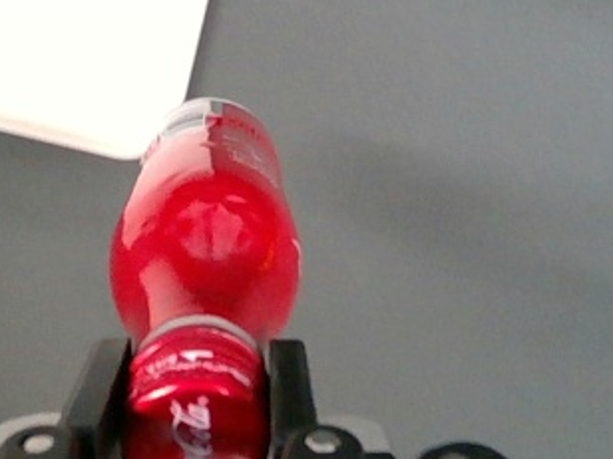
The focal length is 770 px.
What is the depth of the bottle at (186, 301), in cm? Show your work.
Real size ≈ 4.2 cm
Endpoints: (116, 301), (293, 301)
Size in the image = 293 − 116 = 177 px
Distance from the camera = focal length × real size ÷ size in the image = 770 × 4.2 ÷ 177 = 18.3 cm
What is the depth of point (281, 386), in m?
0.129
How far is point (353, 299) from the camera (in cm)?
51.9
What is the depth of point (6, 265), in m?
0.510
